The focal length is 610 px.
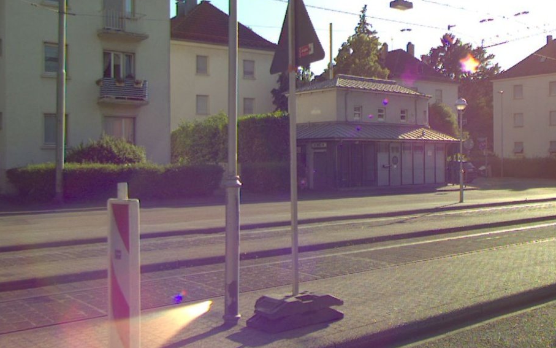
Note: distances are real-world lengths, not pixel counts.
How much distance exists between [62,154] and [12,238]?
1056 cm

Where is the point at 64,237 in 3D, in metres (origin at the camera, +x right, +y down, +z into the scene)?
(-4.10, 1.17, 12.16)

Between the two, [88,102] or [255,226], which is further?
[88,102]

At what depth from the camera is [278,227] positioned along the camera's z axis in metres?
14.4

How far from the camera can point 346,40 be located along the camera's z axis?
200ft

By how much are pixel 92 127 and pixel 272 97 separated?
944 inches

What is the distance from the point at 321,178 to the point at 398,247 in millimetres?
21804

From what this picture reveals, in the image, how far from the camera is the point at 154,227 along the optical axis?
45.6 feet

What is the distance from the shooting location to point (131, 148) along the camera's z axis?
25.6 meters

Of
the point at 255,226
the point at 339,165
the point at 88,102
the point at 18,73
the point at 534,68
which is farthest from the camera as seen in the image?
the point at 534,68

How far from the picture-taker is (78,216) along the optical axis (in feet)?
57.0

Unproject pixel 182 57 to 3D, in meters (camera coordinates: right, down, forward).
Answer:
(-7.00, -8.36, 45.57)

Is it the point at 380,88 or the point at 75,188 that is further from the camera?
the point at 380,88

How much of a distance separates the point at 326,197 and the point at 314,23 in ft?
65.0

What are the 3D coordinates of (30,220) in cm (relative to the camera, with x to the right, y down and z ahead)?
(-644, 116, 1659)

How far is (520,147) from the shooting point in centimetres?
6125

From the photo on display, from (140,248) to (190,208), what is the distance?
27.1ft

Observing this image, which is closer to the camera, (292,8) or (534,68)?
(292,8)

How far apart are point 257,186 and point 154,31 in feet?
28.1

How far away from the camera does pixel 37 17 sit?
2575cm

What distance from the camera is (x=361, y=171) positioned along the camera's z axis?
3317 centimetres

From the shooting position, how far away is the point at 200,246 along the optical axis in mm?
10412

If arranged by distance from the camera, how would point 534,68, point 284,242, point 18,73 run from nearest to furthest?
point 284,242 < point 18,73 < point 534,68
